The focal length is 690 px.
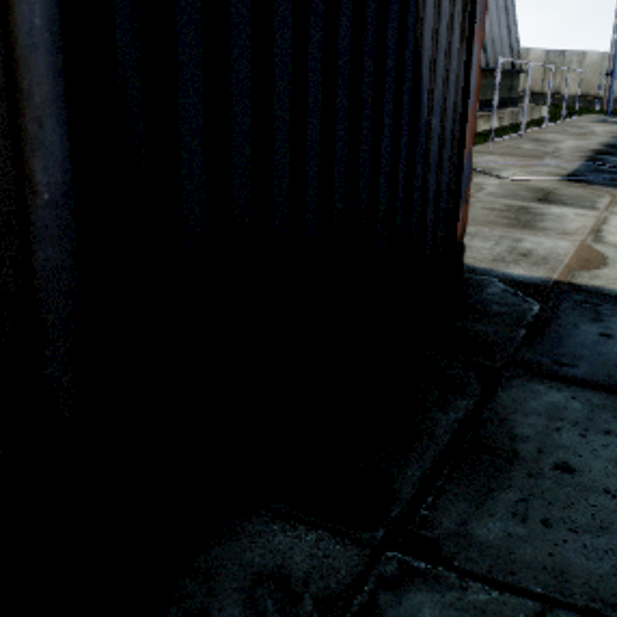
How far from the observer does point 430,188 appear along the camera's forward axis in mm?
4742

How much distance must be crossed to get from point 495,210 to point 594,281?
324 centimetres

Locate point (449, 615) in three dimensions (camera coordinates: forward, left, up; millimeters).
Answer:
(2363, -495, -1034)

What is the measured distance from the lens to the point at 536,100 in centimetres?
4459

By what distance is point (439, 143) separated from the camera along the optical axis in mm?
4736

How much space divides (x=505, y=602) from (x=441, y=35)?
3459 millimetres

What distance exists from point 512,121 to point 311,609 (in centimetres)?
2593

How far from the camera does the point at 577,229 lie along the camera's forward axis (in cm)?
811

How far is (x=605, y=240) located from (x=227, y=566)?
6.48 metres

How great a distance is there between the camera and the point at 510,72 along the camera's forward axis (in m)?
27.3

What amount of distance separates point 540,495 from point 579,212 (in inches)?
279

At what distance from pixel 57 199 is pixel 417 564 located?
1785 millimetres

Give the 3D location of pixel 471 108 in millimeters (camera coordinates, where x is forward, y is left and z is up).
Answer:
(5096, -1269, 1540)

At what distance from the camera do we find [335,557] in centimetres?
265

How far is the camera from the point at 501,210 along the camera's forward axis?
913 cm

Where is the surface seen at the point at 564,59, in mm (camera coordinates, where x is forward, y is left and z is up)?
(43007, -16991, 16507)

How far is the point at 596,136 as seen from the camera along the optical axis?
21.4m

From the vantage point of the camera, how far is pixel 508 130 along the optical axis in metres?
22.4
